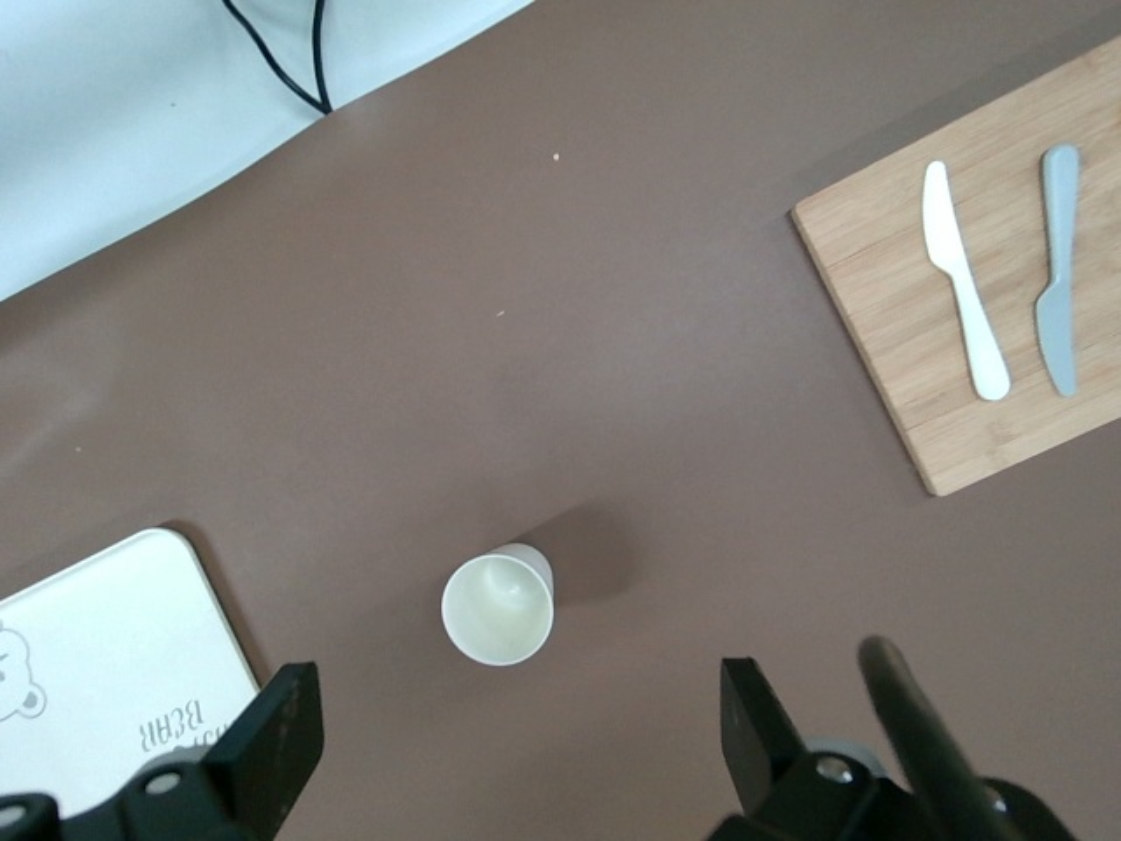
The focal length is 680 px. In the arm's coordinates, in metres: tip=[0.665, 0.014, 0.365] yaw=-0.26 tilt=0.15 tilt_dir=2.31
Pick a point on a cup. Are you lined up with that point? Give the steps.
Cup: at (496, 605)
Spot straight below the gripper: (607, 483)
Gap right in the picture ≈ -0.084 m
Gap up in the picture ≈ -0.091 m
Picture right, in the arm's axes = (cos(yaw), sin(yaw)) = (cos(-0.26), sin(-0.26)) = (0.966, -0.257)
Picture up, in the arm's axes = (-sin(yaw), cos(yaw)) = (0.257, 0.966)
Move = gap right · picture right + gap up · picture up = -0.084 · (0.966, -0.257) + (-0.091) · (0.257, 0.966) = (-0.105, -0.066) m
New position = tip + move = (0.665, 0.014) + (-0.105, -0.066) = (0.560, -0.052) m
Length of the move = √((-0.105)² + (-0.066)²) = 0.124 m
Lined up (within 0.02 m)? 0.124 ≥ 0.02, so no
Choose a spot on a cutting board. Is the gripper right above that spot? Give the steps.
Cutting board: at (862, 226)
Spot straight below the gripper: (607, 483)
Gap right in the picture ≈ 0.188 m
Gap up in the picture ≈ 0.188 m
Picture right, in the arm's axes = (cos(yaw), sin(yaw)) = (cos(-0.26), sin(-0.26)) = (0.966, -0.257)
Picture up, in the arm's axes = (-sin(yaw), cos(yaw)) = (0.257, 0.966)
Move = gap right · picture right + gap up · picture up = 0.188 · (0.966, -0.257) + 0.188 · (0.257, 0.966) = (0.230, 0.133) m
New position = tip + move = (0.665, 0.014) + (0.230, 0.133) = (0.895, 0.147) m
Length of the move = √(0.230² + 0.133²) = 0.266 m
Lined up (within 0.02 m)? 0.266 ≥ 0.02, so no
